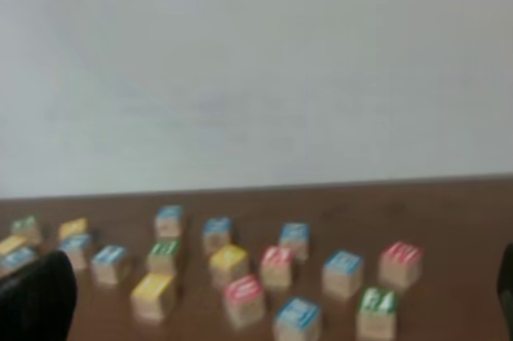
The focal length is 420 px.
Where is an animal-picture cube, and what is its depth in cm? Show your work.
Position in the image: (401, 258)
Edges: (398, 290), (402, 242)
Apparent size = √((402 − 398)² + (290 − 242)²) = 48 px
Actual size ≈ 4.8 cm
Distance from the camera = focal length × actual size / apparent size = 420 × 4.8 / 48 = 42.0 cm
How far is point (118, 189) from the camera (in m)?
0.692
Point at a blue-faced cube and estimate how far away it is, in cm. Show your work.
Position in the image: (110, 262)
Edges: (111, 246), (111, 286)
Apparent size = 286 − 246 = 40 px
Actual size ≈ 4.5 cm
Distance from the camera = focal length × actual size / apparent size = 420 × 4.5 / 40 = 47.2 cm
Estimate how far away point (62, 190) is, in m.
0.701
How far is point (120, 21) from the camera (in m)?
0.600
